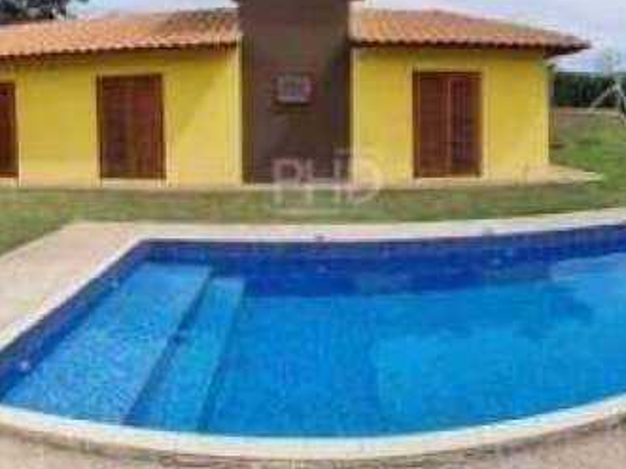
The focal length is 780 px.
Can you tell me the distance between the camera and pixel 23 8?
5649cm

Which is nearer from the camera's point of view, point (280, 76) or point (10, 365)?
point (10, 365)

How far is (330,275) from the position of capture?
37.3 ft

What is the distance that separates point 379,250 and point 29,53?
11.0 m

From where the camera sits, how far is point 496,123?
18330mm

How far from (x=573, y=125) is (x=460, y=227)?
25.6m

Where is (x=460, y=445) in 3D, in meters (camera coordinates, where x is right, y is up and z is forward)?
(0.93, -1.31, 5.02)

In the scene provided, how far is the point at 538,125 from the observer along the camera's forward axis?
61.3 ft

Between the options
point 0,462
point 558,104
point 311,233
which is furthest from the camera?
point 558,104

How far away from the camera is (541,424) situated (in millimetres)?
5271

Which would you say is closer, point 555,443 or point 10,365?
point 555,443

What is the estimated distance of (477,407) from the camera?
273 inches

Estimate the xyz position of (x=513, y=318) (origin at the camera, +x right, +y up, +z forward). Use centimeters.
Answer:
(245, -101, 964)

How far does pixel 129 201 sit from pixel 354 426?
9.97 m

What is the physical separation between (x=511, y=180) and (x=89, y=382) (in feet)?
42.9

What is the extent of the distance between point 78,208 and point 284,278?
513 centimetres

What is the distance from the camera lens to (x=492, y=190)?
16.6m

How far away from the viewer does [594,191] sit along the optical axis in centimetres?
1602

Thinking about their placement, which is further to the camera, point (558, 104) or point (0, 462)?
point (558, 104)

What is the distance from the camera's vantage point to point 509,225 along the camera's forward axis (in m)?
12.4

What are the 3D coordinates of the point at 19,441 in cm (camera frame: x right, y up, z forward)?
(-190, -133, 527)

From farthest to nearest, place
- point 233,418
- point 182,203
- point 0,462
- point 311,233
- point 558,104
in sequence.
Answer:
point 558,104
point 182,203
point 311,233
point 233,418
point 0,462

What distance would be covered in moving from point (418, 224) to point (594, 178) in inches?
294
